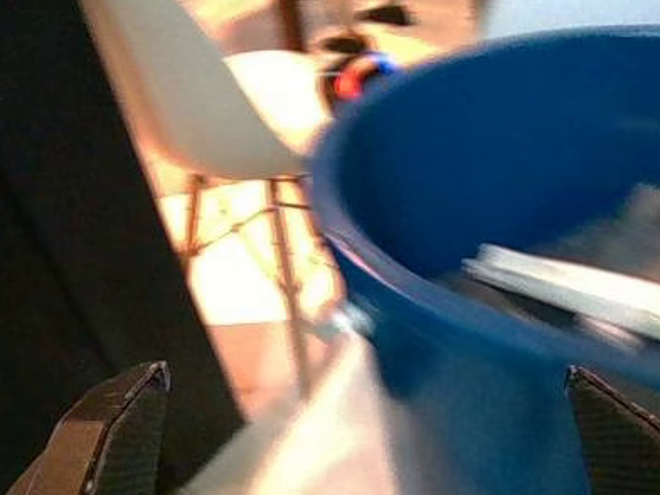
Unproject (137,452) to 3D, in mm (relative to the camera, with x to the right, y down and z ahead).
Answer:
(-27, 28, 93)

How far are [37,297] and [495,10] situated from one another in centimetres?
56.4

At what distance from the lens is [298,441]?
544 millimetres

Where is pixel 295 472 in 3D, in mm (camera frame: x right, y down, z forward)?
(-27, 174, 523)

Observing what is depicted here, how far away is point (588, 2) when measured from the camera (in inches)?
18.52

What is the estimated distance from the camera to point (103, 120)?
77.0cm

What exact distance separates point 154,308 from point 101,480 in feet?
2.793

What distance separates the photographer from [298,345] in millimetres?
1175

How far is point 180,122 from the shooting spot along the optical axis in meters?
0.837

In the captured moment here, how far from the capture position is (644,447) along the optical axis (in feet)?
0.294

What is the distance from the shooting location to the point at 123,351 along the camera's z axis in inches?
34.70

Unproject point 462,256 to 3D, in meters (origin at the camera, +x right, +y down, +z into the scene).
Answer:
(0.086, 0.006, 0.453)

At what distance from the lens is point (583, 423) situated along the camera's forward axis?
11.1cm

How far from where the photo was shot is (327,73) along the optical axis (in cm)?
98.4
